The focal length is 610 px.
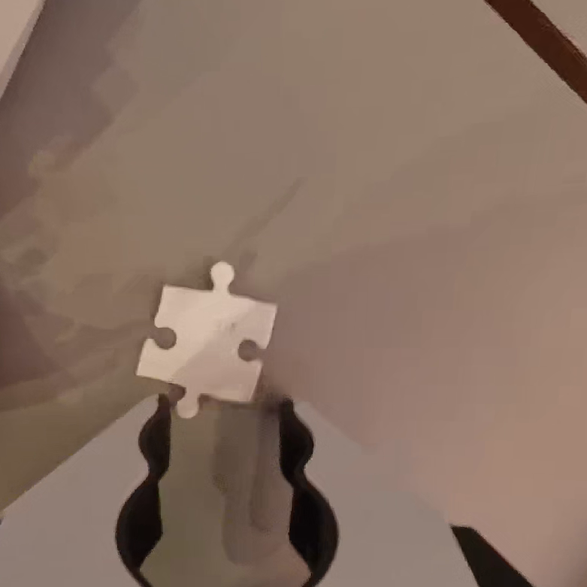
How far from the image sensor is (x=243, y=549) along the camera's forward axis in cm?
14.9

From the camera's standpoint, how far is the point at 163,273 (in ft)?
0.517

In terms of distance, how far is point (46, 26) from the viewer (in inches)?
6.45

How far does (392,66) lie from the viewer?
16.8 centimetres

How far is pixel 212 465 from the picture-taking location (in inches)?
5.96

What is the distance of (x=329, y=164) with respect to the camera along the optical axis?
0.538 ft

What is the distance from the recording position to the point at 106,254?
0.157 meters
